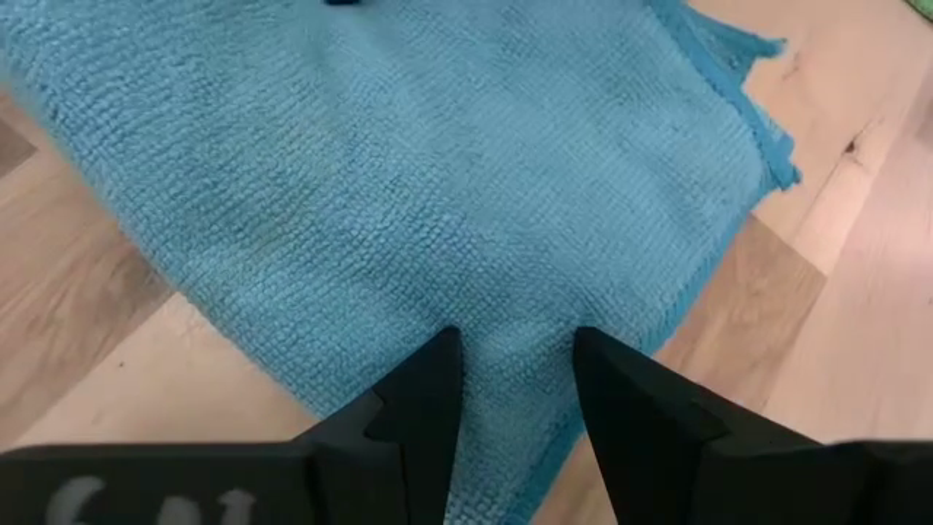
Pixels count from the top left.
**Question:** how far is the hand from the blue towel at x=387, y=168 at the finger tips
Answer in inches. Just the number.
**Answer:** 2.0

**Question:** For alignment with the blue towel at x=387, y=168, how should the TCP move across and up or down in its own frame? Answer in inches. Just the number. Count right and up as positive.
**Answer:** [-1.1, 1.6]

